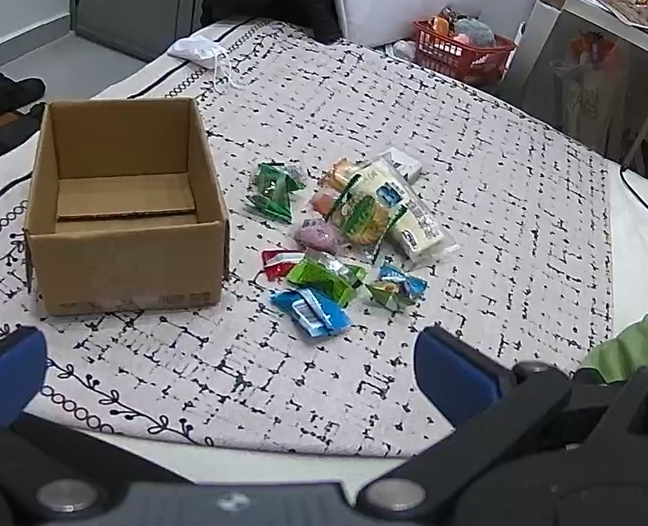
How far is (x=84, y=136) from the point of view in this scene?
0.529 metres

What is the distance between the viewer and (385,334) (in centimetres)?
49.1

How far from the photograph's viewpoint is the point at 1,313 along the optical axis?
0.426 meters

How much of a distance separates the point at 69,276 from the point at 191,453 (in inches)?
6.48

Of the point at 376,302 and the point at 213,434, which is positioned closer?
the point at 213,434

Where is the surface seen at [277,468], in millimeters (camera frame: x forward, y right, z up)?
(386, -29, -149)

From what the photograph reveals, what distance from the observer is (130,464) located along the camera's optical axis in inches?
13.10

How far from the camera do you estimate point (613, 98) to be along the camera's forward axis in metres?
1.045

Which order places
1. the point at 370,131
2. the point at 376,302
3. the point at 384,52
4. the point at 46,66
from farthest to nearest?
1. the point at 46,66
2. the point at 384,52
3. the point at 370,131
4. the point at 376,302

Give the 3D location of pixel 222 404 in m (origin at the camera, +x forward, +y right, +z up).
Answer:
(0.414, -0.074, -0.109)

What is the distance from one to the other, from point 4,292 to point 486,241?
0.495 metres

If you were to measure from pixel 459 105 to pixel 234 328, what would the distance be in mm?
545

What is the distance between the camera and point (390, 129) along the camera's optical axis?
74.4 cm

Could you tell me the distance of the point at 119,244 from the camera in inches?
15.53

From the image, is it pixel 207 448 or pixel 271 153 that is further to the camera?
pixel 271 153

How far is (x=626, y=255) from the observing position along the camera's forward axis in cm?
67.4

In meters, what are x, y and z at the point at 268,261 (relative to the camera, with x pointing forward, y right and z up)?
(0.528, -0.052, 0.002)

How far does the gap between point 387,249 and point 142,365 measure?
271 millimetres

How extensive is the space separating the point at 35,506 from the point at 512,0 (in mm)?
1342

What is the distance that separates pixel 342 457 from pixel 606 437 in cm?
35.2

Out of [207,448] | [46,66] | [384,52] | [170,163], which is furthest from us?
[46,66]

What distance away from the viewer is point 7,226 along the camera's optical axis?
1.595ft

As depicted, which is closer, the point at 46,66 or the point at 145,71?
the point at 145,71
